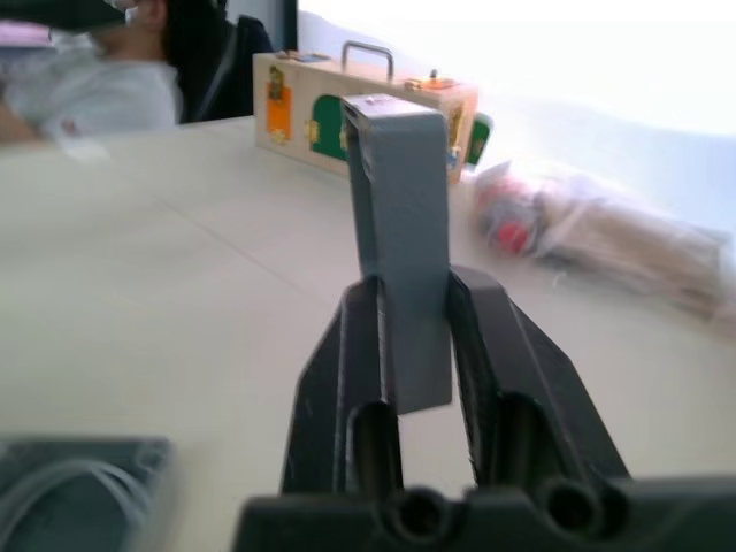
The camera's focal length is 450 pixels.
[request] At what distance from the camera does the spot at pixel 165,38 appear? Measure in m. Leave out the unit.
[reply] 0.883
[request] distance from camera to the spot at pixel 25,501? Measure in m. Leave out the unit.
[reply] 0.183
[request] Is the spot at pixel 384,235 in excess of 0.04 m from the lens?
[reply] yes
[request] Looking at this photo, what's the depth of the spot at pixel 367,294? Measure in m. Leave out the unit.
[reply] 0.094
